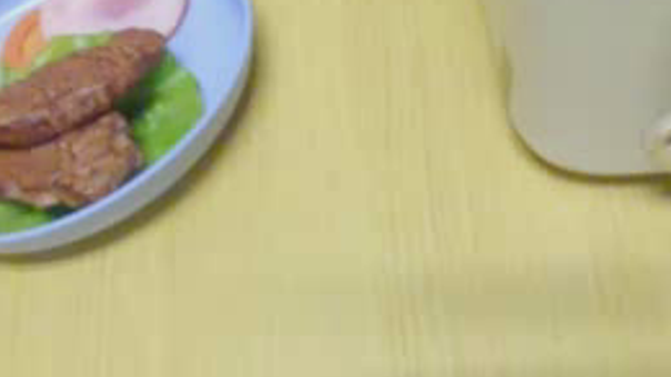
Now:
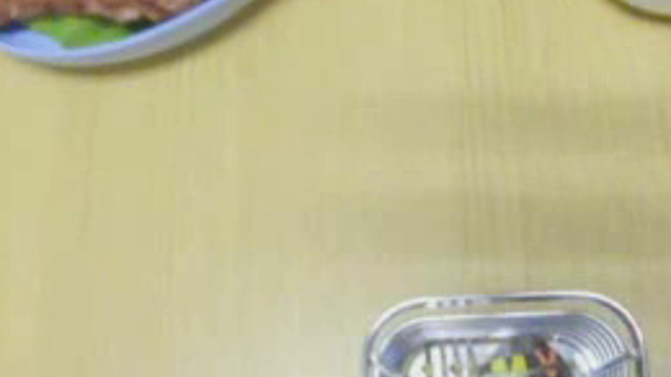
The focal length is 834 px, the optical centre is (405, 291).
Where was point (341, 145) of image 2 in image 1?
[265, 331]
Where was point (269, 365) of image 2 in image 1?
out of view
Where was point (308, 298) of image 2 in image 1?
out of view
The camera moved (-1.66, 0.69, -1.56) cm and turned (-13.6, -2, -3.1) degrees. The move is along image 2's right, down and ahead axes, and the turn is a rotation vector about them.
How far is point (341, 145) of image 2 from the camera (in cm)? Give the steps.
In image 1: (265, 331)
Lens distortion: too large to triangulate
Depth ≈ 34.5 cm
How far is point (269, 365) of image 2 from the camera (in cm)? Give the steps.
In image 1: out of view, so can't triangulate
Depth ≈ 32.5 cm
